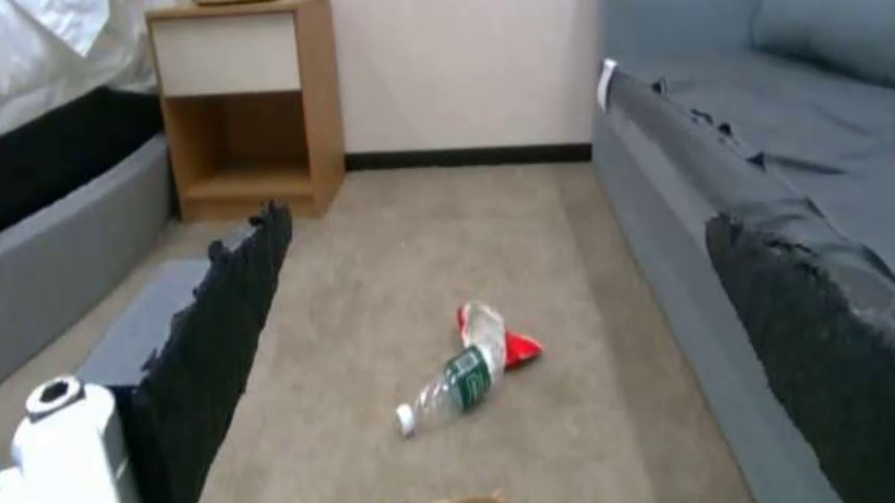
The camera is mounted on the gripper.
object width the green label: 5.6 cm
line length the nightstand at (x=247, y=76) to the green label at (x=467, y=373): 88.6 cm
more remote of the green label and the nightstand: the nightstand
